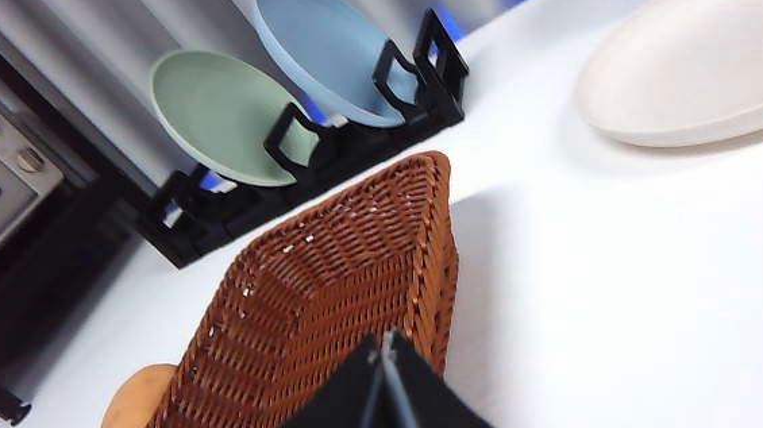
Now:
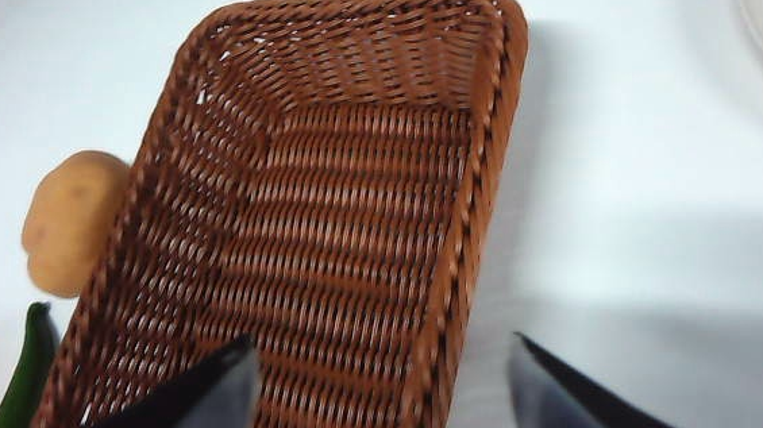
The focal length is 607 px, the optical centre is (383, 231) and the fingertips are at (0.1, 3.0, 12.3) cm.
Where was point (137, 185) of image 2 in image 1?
[195, 347]
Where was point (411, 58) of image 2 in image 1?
[386, 219]
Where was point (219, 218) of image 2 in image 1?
[260, 371]
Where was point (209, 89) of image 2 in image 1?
[252, 287]
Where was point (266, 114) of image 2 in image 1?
[295, 302]
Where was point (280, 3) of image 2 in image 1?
[296, 218]
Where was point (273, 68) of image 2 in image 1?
[296, 267]
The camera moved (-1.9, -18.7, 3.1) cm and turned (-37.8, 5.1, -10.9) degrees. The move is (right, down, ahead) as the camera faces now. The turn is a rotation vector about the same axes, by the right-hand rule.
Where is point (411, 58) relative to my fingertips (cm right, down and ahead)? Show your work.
Same point in image 1: (386, 219)
Lens distortion: small
With the camera's turn undone = (386, 219) rotated by (37.8, -5.1, 10.9) degrees = (373, -263)
Shift in y = -263 - 58 = -321 px
Pixels from centre = -263 - 231 = -494 px
Depth = (focal length * move down - pixels from centre * move ahead) / shift = (607 * (-18.7) - (-494) * 3.1) / (-321) = (-11350.9 - (-1531.4)) / (-321) = -9819.5 / (-321) = 30.6 cm
Right of the camera = (x - centre x) * depth / focal length = (411 - 383) * 30.6 / 607 = 1.4 cm
Down from the camera = (y - centre y) * depth / focal length = (58 - 231) * 30.6 / 607 = -8.7 cm
From the fingertips = (right, down, depth) - fingertips = (1.4, -8.7, 30.6) - (0.1, 3.0, 12.3) = (1.3, -11.7, 18.3) cm
Would closing now pinch that exact spot? no
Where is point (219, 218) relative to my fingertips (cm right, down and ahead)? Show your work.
Same point in image 1: (260, 371)
Lens distortion: small
With the camera's turn undone = (260, 371) rotated by (37.8, -5.1, 10.9) degrees = (202, -86)
Shift in y = -86 - 218 = -304 px
Pixels from centre = -86 - 231 = -317 px
Depth = (focal length * move down - pixels from centre * move ahead) / shift = (607 * (-18.7) - (-317) * 3.1) / (-304) = (-11350.9 - (-982.7)) / (-304) = -10368.2 / (-304) = 34.1 cm
Right of the camera = (x - centre x) * depth / focal length = (219 - 383) * 34.1 / 607 = -9.2 cm
Down from the camera = (y - centre y) * depth / focal length = (218 - 231) * 34.1 / 607 = -0.7 cm
From the fingertips = (right, down, depth) - fingertips = (-9.2, -0.7, 34.1) - (0.1, 3.0, 12.3) = (-9.3, -3.7, 21.8) cm
Would closing now pinch that exact spot? no
